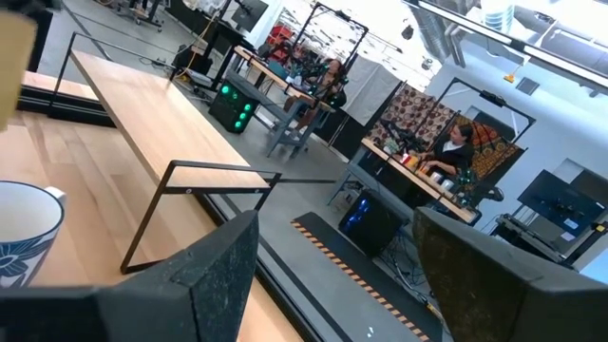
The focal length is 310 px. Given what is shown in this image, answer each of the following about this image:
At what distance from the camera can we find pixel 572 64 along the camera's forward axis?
3.21m

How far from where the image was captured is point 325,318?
72.85 inches

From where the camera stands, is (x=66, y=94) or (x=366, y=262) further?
(x=366, y=262)

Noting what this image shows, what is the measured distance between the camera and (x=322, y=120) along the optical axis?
4380 millimetres

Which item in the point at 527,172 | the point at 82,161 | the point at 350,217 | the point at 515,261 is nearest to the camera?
the point at 515,261

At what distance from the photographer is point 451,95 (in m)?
4.28

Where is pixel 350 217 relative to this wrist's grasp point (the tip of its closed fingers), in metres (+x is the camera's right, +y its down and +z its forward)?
(0.455, 0.448, 2.903)

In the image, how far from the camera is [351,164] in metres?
3.27

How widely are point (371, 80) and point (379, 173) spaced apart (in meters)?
2.82

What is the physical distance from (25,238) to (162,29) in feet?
19.57

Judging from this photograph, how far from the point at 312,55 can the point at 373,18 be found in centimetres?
160.1

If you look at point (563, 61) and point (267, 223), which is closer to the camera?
point (267, 223)

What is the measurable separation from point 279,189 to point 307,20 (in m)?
2.36

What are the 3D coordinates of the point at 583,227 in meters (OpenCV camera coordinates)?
(2.238, 0.465, 2.431)

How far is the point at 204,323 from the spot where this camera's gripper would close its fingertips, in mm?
57

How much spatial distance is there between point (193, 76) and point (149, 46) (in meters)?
0.86

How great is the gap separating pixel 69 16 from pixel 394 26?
4.45m

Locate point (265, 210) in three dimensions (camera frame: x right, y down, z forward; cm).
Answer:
(-30.6, 34.2, 256.4)

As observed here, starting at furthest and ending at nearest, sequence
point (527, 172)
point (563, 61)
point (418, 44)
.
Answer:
point (418, 44) > point (527, 172) > point (563, 61)

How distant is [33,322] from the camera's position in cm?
3.5

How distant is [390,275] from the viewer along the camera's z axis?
9.199ft

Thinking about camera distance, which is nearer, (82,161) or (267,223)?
(82,161)

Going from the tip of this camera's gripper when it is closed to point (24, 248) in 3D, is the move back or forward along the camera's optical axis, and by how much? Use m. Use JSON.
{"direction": "forward", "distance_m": 0.153}

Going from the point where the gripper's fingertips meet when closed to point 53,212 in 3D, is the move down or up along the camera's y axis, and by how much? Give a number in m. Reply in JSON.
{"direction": "down", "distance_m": 0.024}

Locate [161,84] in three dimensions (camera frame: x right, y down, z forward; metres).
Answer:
(-0.306, -0.184, 0.664)

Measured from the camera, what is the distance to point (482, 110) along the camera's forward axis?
160.94 inches

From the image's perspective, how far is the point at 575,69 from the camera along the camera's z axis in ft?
10.52
